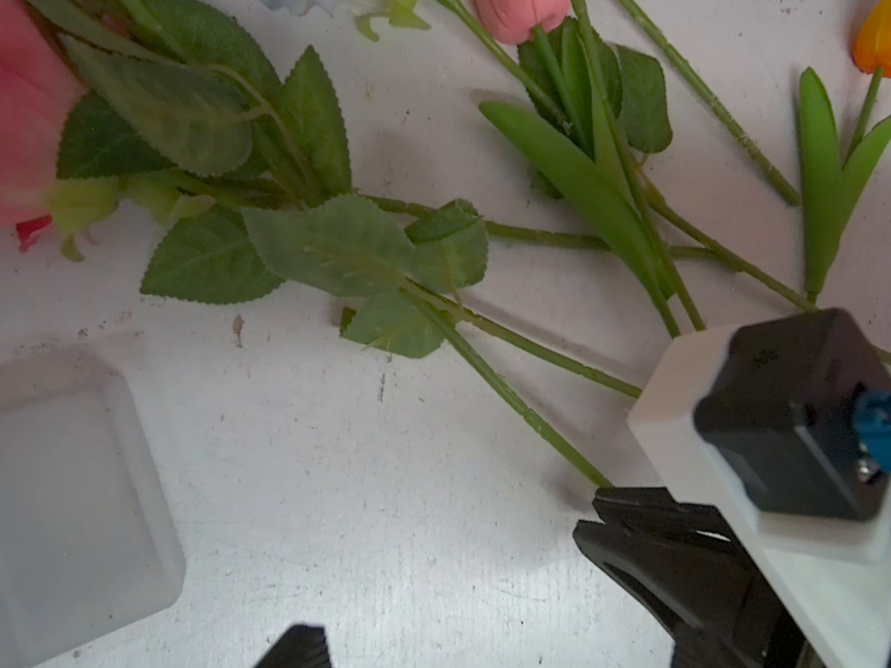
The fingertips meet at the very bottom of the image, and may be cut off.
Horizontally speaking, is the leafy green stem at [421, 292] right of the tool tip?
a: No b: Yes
a: No
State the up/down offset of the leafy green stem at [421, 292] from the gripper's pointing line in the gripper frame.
up 7 millimeters
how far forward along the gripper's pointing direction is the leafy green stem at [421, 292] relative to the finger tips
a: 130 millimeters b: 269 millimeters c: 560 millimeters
a: 130 millimeters
